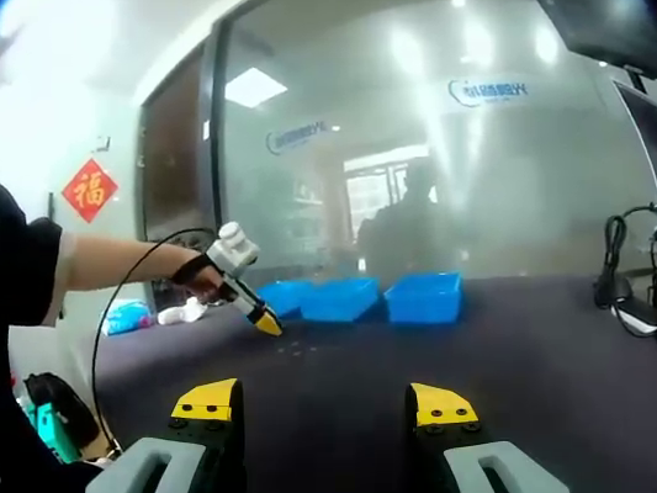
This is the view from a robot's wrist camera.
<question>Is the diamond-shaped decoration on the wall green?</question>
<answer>No, the diamond-shaped decoration is red with gold lettering.</answer>
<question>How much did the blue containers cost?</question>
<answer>The photo can't tell us how much the blue containers cost.</answer>
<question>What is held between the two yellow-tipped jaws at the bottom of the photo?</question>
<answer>Nothing is held between them; the jaws are open and empty.</answer>
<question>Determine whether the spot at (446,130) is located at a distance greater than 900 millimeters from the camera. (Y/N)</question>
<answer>N</answer>
